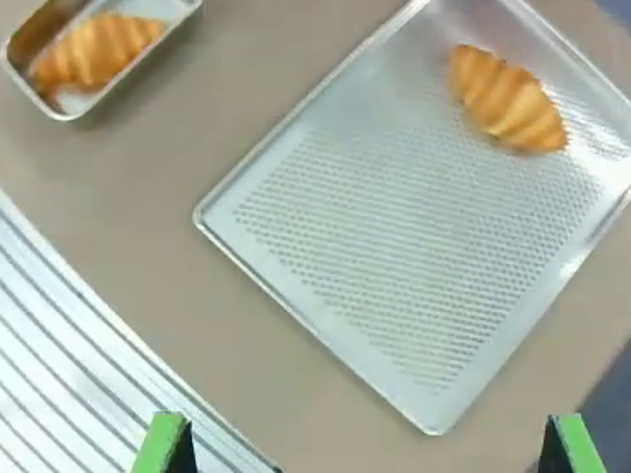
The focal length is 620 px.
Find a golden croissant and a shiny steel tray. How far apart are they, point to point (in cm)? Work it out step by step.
Golden croissant: pixel (499, 95), depth ≈ 57.0 cm
Shiny steel tray: pixel (415, 244), depth ≈ 58.5 cm
Offset across the image ≈ 16.3 cm
Depth offset = 58.5 - 57.0 = 1.5 cm
Straight-line distance = √(offset across the image² + depth offset²) = √(16.3² + 1.5²) = 16.4 cm
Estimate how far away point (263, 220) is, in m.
0.567
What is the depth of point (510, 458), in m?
0.573
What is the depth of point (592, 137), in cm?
62.7
